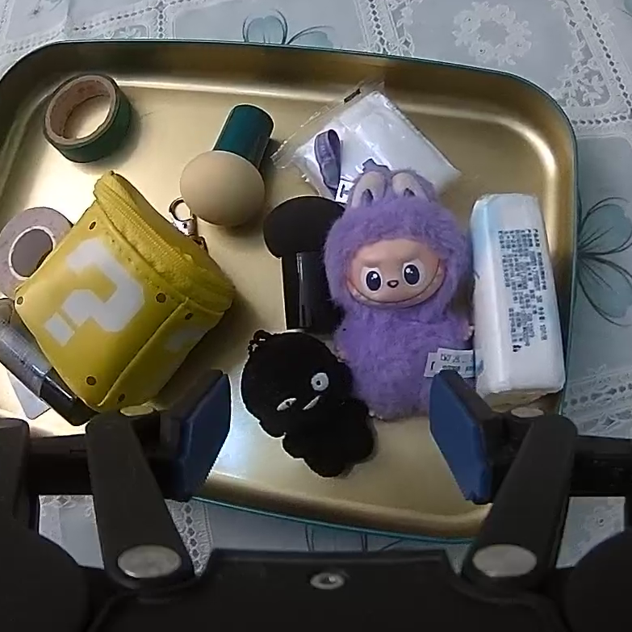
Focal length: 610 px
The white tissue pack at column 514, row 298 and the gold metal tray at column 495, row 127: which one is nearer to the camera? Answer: The white tissue pack.
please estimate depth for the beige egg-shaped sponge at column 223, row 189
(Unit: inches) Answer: 10.2 inches.
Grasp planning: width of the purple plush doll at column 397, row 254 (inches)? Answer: 1.9 inches.
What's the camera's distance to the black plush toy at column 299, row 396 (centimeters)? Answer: 21.9 centimeters.
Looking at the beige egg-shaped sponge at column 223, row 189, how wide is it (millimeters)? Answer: 37 millimeters.
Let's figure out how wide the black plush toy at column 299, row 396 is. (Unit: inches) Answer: 1.5 inches.
